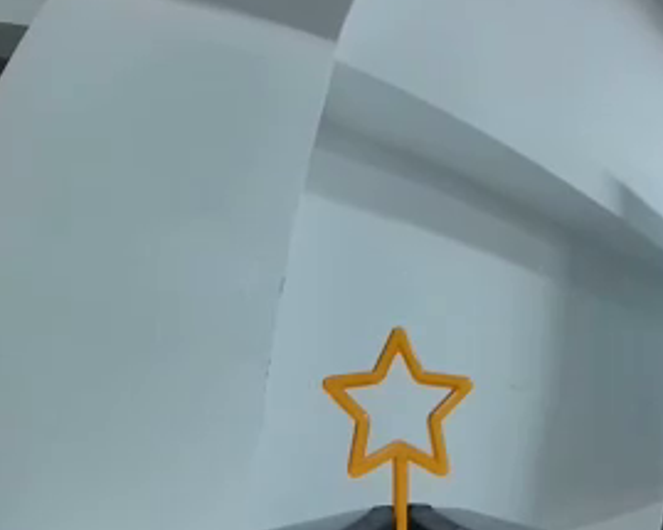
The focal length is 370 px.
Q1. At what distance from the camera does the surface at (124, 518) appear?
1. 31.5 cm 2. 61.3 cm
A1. 1

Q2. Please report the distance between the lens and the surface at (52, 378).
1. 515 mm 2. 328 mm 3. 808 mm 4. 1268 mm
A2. 2

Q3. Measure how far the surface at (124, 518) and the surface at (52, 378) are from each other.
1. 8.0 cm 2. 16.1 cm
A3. 2

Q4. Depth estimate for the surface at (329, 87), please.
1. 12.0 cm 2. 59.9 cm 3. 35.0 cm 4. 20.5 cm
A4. 2

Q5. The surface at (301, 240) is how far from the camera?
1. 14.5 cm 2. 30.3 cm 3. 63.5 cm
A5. 3

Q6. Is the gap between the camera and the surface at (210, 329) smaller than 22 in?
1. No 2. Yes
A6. 2

